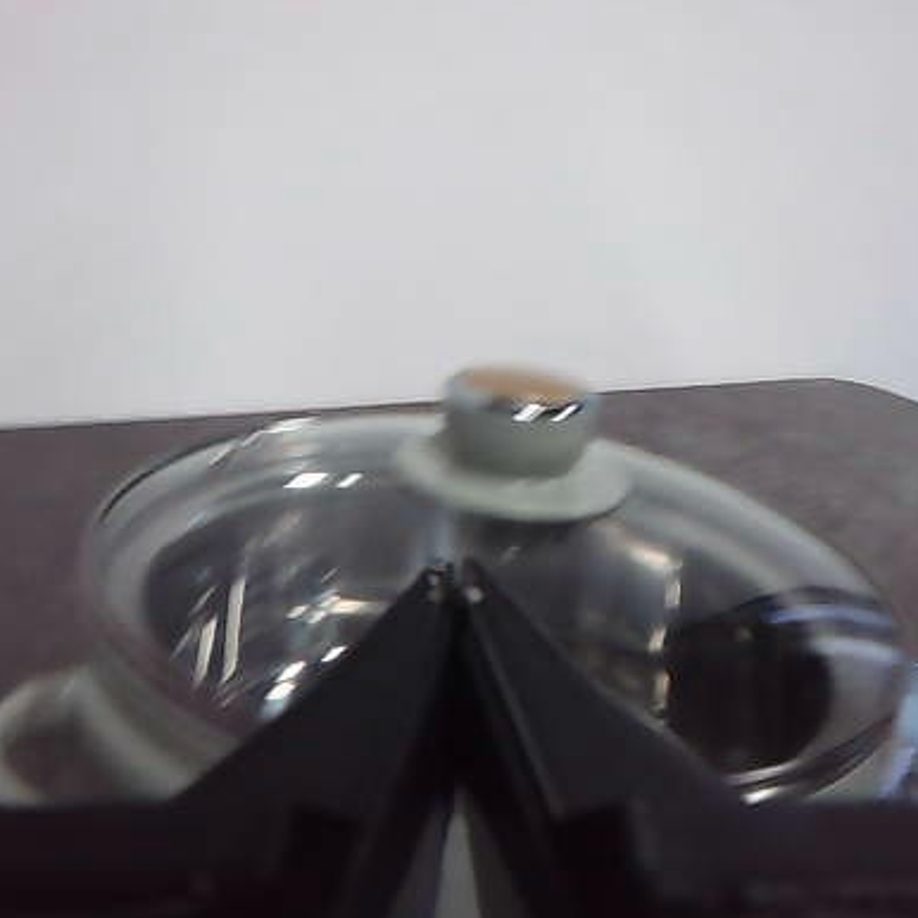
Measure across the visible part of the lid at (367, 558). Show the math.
Actual size: about 24.6 cm
Endpoints: (90, 533), (883, 607)
Size in the image = sqrt((883 - 90)^2 + (607 - 533)^2) = 796 px
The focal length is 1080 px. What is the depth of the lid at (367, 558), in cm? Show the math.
Distance = focal length * actual size / size in the image = 1080 * 24.6 / 796 = 33.4 cm
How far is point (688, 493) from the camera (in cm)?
41.4
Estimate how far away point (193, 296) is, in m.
0.83
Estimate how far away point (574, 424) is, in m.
0.30
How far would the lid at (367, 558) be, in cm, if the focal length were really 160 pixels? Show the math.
Distance = focal length * actual size / size in the image = 160 * 24.6 / 796 = 4.9 cm
